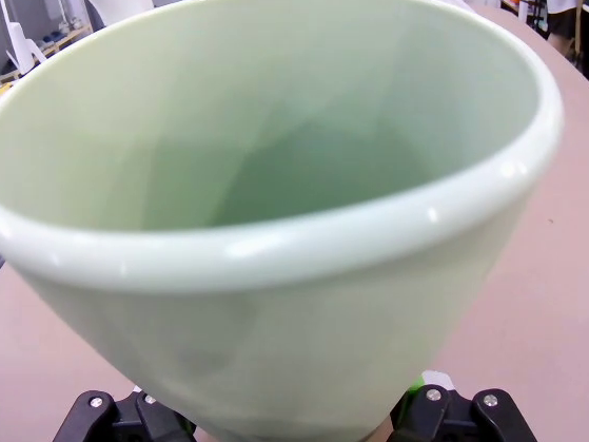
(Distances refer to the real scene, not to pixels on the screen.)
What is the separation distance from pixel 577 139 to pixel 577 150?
0.020 metres

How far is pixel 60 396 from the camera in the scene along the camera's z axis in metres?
0.174

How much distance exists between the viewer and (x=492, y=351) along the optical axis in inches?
6.68

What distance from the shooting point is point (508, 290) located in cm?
19.4

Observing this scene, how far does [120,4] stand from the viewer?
1.939 feet

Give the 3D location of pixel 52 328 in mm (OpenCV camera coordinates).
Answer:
(-157, 69, 208)

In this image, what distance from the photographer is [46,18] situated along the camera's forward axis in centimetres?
232.7

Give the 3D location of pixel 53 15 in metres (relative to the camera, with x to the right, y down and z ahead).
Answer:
(-1.968, -1.697, 2.386)

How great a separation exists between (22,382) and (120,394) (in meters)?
0.076

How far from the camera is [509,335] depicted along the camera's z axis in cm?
17.4

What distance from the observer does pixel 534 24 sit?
1.958m

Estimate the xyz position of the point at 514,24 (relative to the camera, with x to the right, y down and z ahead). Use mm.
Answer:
(399, -359, 555)

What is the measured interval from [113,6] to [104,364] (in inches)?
26.34

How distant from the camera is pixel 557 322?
0.173 metres

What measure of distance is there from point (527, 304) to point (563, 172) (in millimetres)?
145

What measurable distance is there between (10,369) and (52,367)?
38 mm

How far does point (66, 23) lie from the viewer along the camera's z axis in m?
2.451
